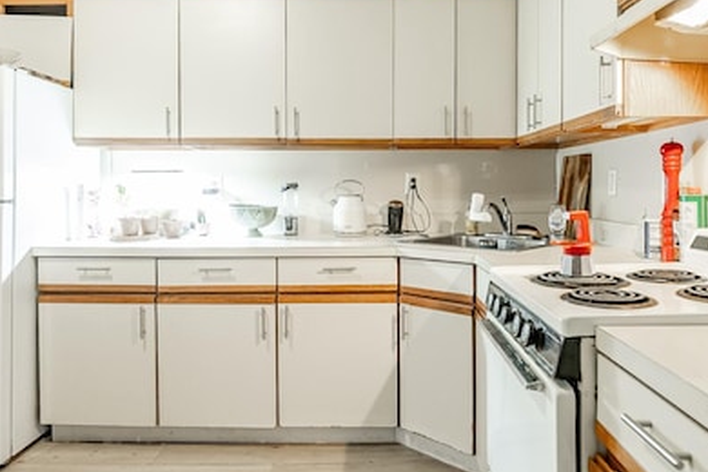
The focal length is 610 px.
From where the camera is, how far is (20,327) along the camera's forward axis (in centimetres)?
269

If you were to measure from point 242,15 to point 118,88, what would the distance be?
69 cm

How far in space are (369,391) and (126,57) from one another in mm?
1948

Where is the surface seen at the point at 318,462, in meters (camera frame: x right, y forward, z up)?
(-0.14, 2.62, -0.93)

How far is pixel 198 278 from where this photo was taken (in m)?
2.74

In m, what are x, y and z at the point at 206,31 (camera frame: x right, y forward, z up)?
(-0.71, 2.94, 0.99)

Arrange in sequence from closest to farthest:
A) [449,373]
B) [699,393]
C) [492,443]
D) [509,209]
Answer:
[699,393], [492,443], [449,373], [509,209]

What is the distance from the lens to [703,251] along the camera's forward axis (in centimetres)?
172

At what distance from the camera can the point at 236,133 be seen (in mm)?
2963

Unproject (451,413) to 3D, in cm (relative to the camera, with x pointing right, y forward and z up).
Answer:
(40, 252, -71)

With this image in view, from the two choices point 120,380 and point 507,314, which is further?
point 120,380

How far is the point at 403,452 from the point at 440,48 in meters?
1.86

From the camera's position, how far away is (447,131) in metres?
2.94

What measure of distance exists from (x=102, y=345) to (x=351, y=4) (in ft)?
6.36

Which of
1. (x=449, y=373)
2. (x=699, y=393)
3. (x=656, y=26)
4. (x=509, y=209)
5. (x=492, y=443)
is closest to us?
(x=699, y=393)

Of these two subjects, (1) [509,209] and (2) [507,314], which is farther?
(1) [509,209]

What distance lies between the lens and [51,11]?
307 cm

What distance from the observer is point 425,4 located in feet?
9.49

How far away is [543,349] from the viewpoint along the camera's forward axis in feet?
4.16

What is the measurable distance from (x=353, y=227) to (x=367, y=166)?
0.37 meters

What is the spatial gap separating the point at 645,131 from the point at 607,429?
1540mm

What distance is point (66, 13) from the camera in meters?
3.04

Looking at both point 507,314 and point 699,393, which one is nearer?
point 699,393
